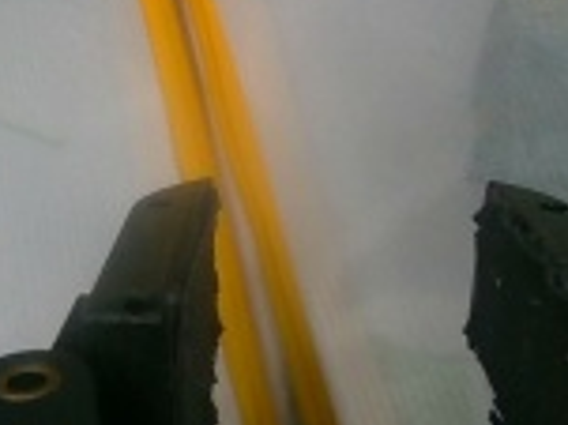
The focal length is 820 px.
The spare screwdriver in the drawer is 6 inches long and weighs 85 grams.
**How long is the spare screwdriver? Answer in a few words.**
6 inches long

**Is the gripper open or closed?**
The gripper is open.

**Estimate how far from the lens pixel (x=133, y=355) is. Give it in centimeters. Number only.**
7.3

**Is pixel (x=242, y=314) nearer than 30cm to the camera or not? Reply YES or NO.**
YES

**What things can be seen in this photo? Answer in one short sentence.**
Two black gripper jaws, two long yellow strips and a pale surface are in view.

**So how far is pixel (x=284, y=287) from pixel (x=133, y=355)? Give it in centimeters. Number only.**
7.0

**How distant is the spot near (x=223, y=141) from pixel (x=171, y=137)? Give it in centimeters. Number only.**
1.0

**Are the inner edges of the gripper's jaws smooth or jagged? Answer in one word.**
Jagged

